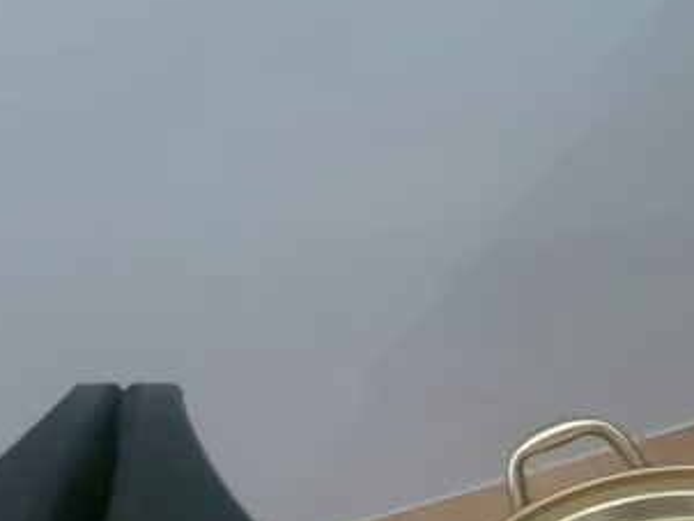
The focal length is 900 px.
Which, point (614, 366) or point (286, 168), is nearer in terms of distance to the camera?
point (286, 168)

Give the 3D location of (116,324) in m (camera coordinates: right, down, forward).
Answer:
(-0.118, 0.033, 0.447)

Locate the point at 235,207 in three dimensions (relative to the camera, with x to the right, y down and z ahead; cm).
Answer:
(-5.4, -2.6, 42.7)

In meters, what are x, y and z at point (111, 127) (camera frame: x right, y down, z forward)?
(-0.110, -0.062, 0.404)

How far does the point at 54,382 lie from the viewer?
0.46 meters

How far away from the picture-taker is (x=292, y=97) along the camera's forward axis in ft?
1.34

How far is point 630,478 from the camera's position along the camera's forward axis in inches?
14.22

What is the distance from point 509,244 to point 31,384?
0.25m

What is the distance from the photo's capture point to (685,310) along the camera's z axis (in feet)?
1.56

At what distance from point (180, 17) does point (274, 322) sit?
0.16 metres

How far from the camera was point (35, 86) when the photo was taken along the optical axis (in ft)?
1.29

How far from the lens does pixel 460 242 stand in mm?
447

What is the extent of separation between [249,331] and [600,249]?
0.18m

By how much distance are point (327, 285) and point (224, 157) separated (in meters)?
0.08

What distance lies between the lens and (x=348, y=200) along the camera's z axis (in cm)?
43.2

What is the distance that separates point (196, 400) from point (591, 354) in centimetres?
20.4

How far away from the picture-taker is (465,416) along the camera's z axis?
1.606 feet

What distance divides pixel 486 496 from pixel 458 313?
0.350 feet

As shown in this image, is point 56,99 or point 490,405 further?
point 490,405

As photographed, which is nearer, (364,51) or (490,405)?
(364,51)

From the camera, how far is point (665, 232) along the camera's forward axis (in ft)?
1.50
